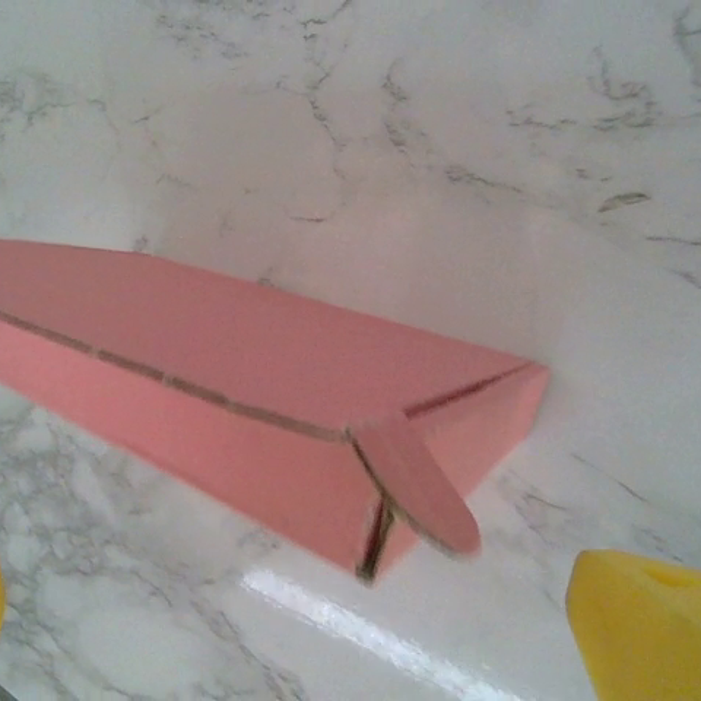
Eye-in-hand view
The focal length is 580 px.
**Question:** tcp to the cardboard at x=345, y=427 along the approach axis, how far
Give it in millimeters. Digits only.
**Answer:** 8

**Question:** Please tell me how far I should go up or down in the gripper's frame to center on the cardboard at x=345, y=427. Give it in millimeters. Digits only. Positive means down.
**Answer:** -24

